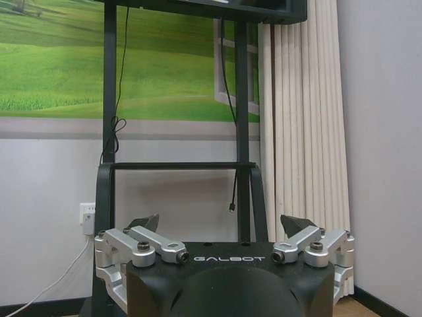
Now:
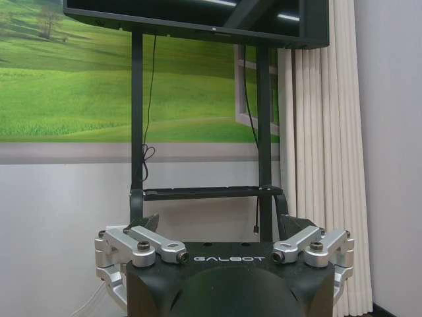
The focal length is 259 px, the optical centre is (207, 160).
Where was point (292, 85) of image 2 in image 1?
[271, 62]
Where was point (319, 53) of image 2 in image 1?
[299, 28]
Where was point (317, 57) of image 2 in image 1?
[296, 32]
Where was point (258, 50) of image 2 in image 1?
[236, 27]
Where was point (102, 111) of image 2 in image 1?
[77, 87]
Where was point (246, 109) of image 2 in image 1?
[224, 87]
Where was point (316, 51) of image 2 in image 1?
[295, 26]
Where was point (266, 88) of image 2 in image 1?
[243, 65]
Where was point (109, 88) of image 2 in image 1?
[84, 64]
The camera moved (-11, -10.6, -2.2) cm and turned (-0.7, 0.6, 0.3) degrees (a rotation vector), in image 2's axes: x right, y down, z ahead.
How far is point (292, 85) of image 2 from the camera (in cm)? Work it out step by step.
Match in image 1: (271, 62)
Lens distortion: small
With the camera's turn undone = (271, 62) rotated by (0.7, -0.6, -0.3) degrees = (268, 58)
Disparity in y = 58 − 85 = -27 px
Pixels from centre = 58 − 160 = -102 px
Depth = (focal length × move down − pixels from centre × move ahead) / disparity = (259 × (-10.6) − (-102) × (-2.2)) / (-27) = (-2745.4 − 224.4) / (-27) = -2969.8 / (-27) = 110.0 cm
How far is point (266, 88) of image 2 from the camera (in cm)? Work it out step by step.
Match in image 1: (243, 65)
Lens distortion: small
With the camera's turn undone = (243, 65) rotated by (0.7, -0.6, -0.3) degrees = (240, 61)
Disparity in y = 61 − 88 = -27 px
Pixels from centre = 61 − 160 = -99 px
Depth = (focal length × move down − pixels from centre × move ahead) / disparity = (259 × (-10.6) − (-99) × (-2.2)) / (-27) = (-2745.4 − 217.8) / (-27) = -2963.2 / (-27) = 109.7 cm
